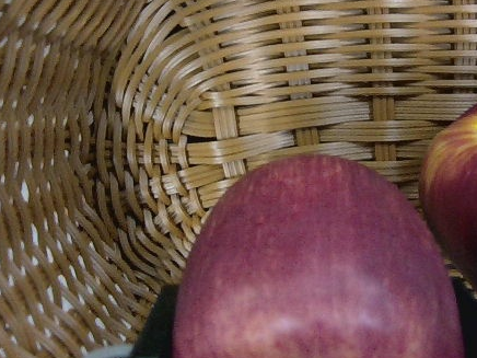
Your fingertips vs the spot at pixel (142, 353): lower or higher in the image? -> Higher
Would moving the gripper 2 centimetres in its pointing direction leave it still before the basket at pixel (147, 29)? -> Yes
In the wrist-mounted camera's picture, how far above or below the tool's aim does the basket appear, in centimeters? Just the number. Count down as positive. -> -8.9
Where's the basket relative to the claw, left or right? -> left
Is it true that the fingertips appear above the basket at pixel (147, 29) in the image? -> No
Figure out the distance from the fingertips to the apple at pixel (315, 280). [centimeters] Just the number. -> 4.9
